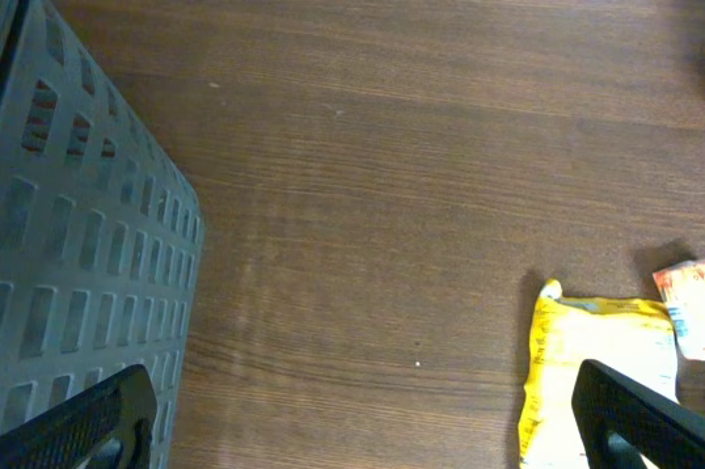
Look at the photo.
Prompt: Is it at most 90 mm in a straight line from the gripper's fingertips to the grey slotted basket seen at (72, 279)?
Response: no

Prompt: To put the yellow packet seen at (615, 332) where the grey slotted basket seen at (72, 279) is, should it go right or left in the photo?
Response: left

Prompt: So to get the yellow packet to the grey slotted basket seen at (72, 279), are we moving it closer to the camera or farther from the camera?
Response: closer

